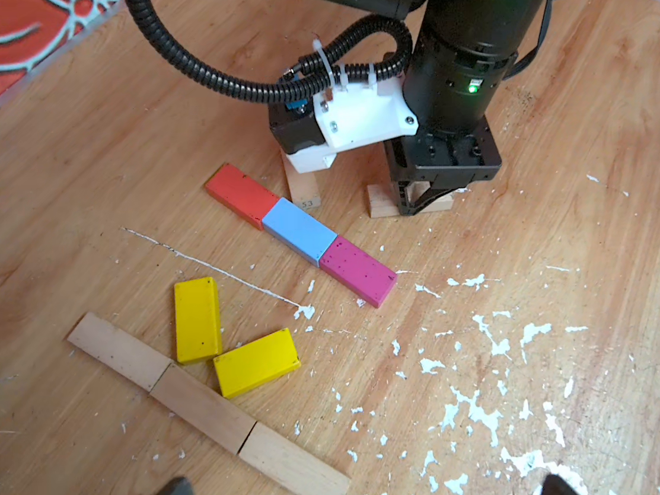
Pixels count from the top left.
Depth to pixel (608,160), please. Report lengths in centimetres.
37.9
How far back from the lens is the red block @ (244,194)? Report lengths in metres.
0.358
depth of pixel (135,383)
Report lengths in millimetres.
306
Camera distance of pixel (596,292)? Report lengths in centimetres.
32.1
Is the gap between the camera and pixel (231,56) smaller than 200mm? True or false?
false
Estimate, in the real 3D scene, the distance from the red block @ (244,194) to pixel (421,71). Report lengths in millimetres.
180
